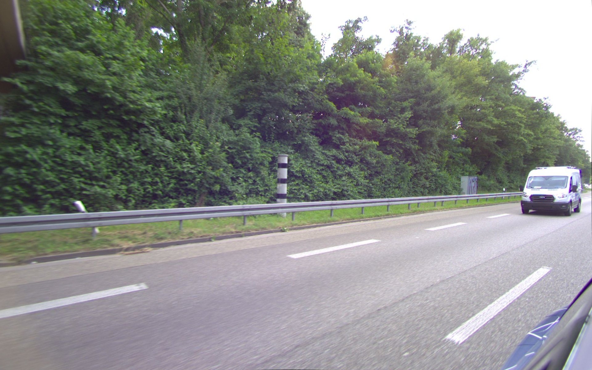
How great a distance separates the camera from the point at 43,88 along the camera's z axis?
865 cm

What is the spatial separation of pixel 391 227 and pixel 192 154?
7397 millimetres

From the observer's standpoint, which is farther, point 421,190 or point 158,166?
point 421,190

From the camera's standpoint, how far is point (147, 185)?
9.87 metres

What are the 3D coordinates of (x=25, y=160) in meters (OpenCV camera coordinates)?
(-7.00, -0.53, 8.05)

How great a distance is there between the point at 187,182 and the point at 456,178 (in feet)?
77.6

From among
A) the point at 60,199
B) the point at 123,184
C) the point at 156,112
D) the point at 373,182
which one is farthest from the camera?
the point at 373,182

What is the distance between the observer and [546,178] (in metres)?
16.6

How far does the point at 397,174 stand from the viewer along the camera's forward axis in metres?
19.8

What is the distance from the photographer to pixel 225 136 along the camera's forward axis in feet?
41.0

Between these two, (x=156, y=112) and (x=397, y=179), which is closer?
(x=156, y=112)

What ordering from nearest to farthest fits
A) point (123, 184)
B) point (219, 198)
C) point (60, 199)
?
point (60, 199) < point (123, 184) < point (219, 198)

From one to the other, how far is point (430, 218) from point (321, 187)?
494 centimetres

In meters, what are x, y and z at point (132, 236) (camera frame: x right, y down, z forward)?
(-3.85, 1.29, 7.39)

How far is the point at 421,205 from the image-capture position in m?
17.0

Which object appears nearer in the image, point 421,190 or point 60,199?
point 60,199

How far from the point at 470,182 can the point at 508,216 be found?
13.7 m

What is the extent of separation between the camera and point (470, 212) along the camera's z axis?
16.0 metres

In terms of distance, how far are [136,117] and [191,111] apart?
2.49 metres

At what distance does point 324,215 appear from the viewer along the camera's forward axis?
39.3 ft

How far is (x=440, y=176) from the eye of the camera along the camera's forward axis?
79.0ft

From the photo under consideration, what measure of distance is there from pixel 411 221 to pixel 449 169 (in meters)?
16.8

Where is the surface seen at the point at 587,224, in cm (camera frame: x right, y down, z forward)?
(1085, 154, 1123)
